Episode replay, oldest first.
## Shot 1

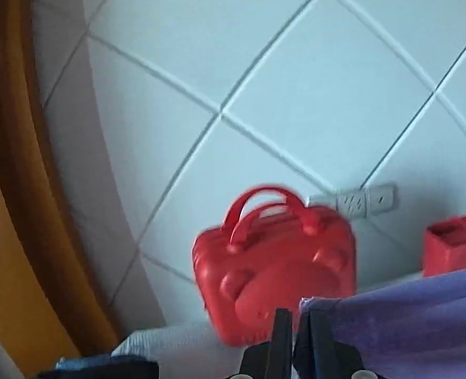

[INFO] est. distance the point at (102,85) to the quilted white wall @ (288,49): 45.1 cm
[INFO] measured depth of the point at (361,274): 92.0 cm
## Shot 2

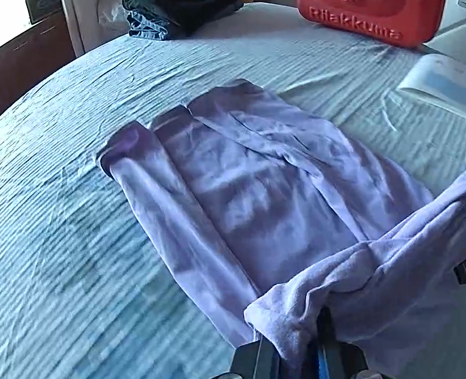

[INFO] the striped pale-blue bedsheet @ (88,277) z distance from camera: 26.8 cm
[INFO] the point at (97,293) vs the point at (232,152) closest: The point at (97,293)
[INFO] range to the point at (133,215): 31.0 cm
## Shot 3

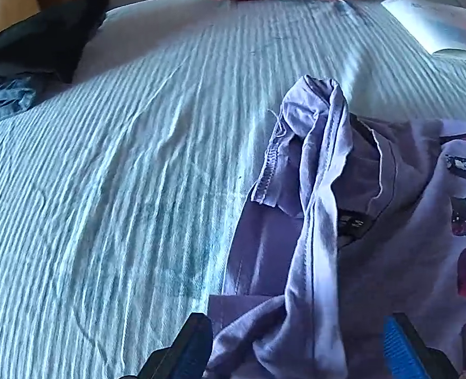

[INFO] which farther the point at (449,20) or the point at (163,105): The point at (449,20)
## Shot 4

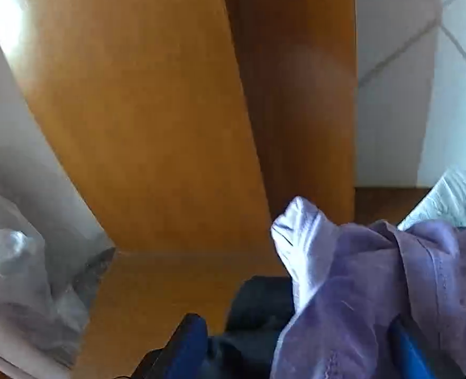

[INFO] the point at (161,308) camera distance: 48.7 cm
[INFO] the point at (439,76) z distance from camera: 39.6 cm
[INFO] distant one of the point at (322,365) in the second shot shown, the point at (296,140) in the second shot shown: The point at (296,140) in the second shot shown
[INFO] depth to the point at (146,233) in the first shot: 85.2 cm
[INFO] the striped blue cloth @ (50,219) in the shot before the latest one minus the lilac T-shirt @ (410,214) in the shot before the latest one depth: 7.6 cm
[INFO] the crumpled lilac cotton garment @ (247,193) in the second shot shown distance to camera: 29.7 cm
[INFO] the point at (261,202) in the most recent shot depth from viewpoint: 43.0 cm
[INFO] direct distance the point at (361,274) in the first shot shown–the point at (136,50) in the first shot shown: 88.8 cm
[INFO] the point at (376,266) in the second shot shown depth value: 12.8 cm
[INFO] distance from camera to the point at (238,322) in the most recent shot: 10.7 cm
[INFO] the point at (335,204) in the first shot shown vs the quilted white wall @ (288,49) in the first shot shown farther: The point at (335,204) in the first shot shown
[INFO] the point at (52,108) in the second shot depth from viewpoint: 53.7 cm
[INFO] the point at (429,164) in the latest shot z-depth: 49.9 cm
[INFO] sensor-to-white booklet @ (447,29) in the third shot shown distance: 33.6 cm
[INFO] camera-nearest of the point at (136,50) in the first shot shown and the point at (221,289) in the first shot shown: The point at (221,289) in the first shot shown
